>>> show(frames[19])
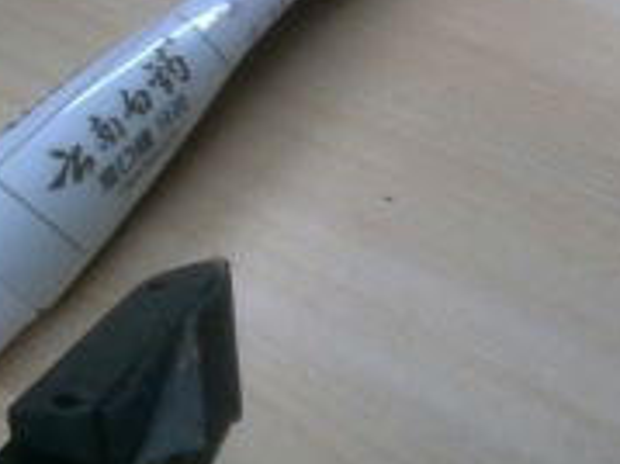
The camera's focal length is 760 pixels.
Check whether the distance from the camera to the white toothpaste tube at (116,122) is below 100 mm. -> No.
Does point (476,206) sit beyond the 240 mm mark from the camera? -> No.
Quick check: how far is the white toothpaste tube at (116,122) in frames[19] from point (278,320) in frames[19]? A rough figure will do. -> Approximately 48 mm.
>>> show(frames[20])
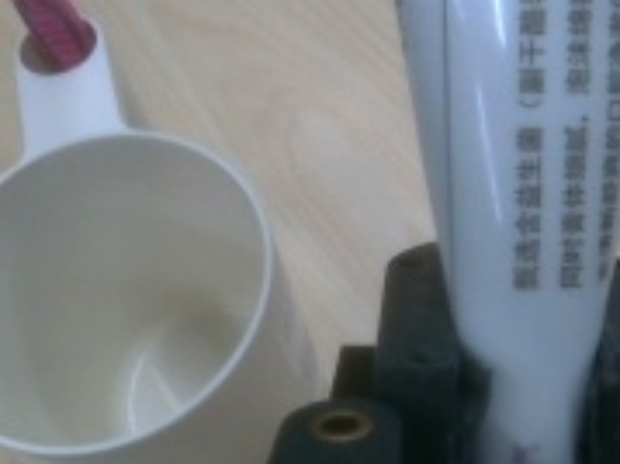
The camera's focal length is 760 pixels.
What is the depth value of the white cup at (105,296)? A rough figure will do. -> Approximately 233 mm.
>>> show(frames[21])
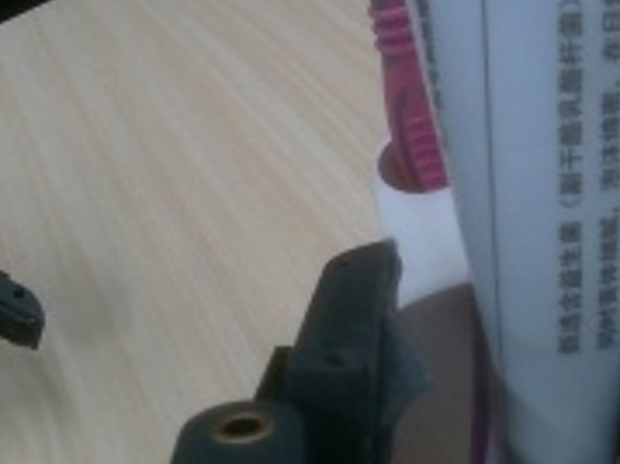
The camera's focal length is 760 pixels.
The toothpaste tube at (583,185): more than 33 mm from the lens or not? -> Yes.
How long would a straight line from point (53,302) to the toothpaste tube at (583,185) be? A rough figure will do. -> It's about 260 mm.
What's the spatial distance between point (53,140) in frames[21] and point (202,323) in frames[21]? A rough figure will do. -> roughly 150 mm
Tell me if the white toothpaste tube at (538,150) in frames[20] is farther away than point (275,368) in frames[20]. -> No.
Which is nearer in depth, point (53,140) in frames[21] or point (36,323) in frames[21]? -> Point (36,323) in frames[21], it seems.
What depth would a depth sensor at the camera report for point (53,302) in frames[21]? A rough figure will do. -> Around 295 mm.
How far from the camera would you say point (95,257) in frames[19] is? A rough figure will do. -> I'd say 159 mm.
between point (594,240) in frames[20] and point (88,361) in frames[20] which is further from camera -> My answer is point (88,361) in frames[20].
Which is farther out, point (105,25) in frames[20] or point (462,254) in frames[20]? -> Point (105,25) in frames[20] is the more distant one.
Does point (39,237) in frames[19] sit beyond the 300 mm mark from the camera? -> No.
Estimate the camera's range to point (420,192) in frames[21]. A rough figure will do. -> Roughly 132 mm from the viewpoint.
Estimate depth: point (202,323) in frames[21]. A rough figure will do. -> Approximately 265 mm.
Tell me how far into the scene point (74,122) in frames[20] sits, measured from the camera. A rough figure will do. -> About 190 mm from the camera.
